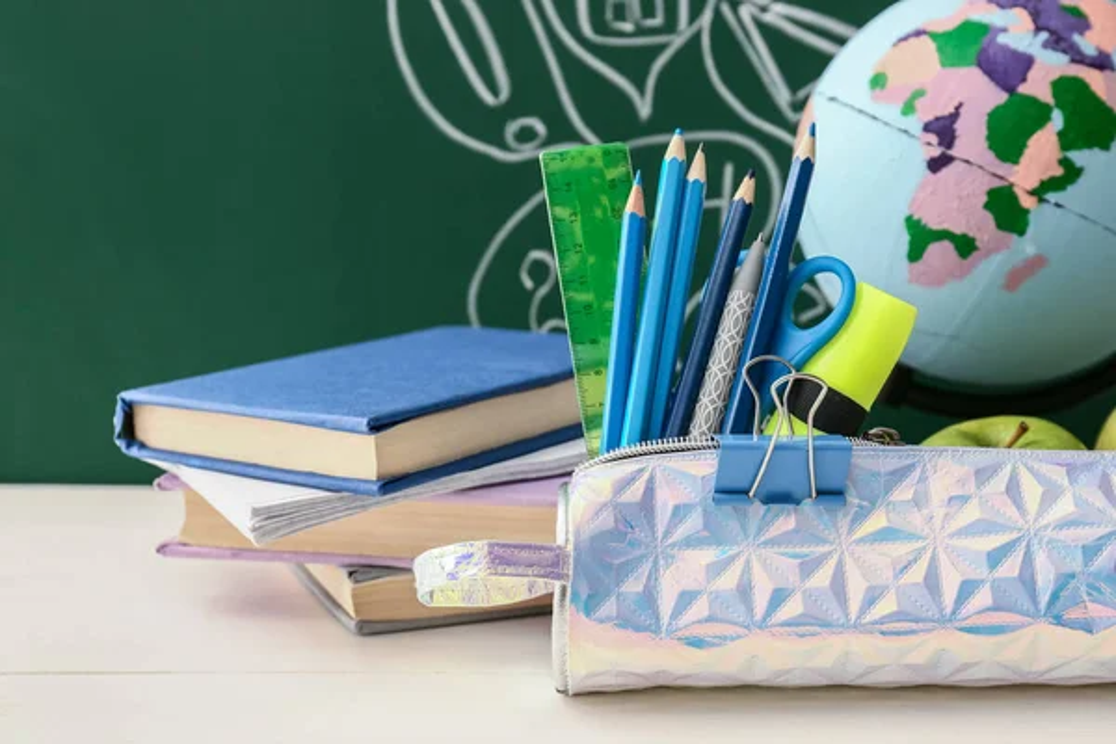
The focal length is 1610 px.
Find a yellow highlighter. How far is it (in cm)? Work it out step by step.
Location: (852, 363)
Edges: (804, 432), (897, 298)
Span in pixels = √((897 - 804)² + (432 - 298)²) = 163 px
True span ≈ 5.2 cm
Depth = focal length × true span / span in pixels = 1610 × 5.2 / 163 = 51.4 cm
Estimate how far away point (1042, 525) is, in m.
0.504
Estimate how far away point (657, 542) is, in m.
0.500
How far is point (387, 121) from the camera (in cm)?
74.7
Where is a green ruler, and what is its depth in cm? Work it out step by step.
Location: (588, 263)
Edges: (584, 147), (592, 456)
Span in pixels = √((592 - 584)² + (456 - 147)²) = 309 px
True span ≈ 10.4 cm
Depth = focal length × true span / span in pixels = 1610 × 10.4 / 309 = 54.2 cm
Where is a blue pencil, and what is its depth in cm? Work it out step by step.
Location: (657, 296)
Edges: (635, 441), (679, 132)
Span in pixels = √((679 - 635)² + (441 - 132)²) = 312 px
True span ≈ 10.0 cm
Depth = focal length × true span / span in pixels = 1610 × 10.0 / 312 = 51.6 cm
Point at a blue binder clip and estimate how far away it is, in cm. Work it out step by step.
Location: (782, 456)
Edges: (713, 493), (843, 438)
Span in pixels = √((843 - 713)² + (493 - 438)²) = 141 px
True span ≈ 4.3 cm
Depth = focal length × true span / span in pixels = 1610 × 4.3 / 141 = 49.1 cm
